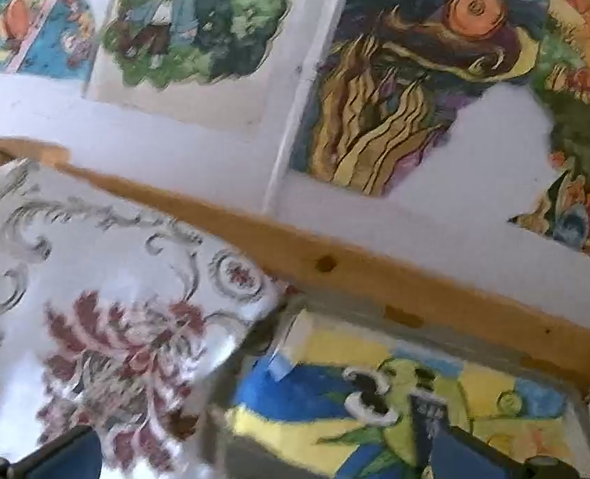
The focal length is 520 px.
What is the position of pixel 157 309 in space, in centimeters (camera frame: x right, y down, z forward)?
(-12.2, 6.1, 44.6)

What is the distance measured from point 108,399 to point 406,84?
50.6cm

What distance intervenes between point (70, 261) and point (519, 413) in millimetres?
491

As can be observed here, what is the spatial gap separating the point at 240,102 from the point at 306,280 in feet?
0.825

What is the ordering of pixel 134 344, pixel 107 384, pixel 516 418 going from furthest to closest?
pixel 516 418 → pixel 134 344 → pixel 107 384

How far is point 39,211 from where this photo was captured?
1.460 ft

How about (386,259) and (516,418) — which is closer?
(516,418)

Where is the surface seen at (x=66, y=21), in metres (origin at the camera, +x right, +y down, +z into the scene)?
(-0.339, -0.344, 0.686)

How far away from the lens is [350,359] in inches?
21.47

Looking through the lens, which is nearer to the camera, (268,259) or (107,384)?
(107,384)

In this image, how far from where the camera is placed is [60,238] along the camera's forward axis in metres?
0.437

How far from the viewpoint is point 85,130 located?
2.293 feet

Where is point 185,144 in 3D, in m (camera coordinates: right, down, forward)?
(-0.145, -0.130, 0.681)

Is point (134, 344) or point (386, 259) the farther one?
point (386, 259)

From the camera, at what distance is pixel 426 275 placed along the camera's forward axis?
59.2 cm

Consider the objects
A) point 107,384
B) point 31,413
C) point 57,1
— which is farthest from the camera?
point 57,1

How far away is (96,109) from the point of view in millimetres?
692

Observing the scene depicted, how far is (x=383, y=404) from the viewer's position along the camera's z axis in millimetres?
486

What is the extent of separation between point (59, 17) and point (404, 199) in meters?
0.578

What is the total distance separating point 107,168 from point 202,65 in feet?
0.648

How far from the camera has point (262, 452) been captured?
35.4cm

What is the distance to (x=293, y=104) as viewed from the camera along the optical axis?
2.145 ft

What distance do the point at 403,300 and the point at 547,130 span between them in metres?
0.299
